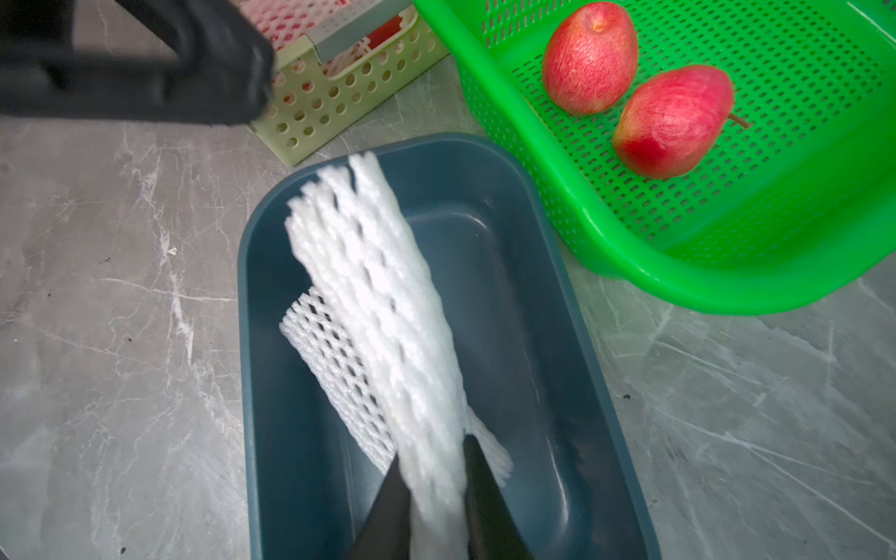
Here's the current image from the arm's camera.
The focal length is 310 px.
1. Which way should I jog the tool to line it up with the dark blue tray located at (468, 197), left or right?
Right
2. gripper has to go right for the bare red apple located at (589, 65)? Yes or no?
Yes
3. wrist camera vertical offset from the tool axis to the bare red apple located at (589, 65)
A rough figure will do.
Up: 110 mm
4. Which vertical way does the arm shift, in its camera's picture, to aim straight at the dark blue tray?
Up
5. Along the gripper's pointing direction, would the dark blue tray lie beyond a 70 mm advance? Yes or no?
Yes
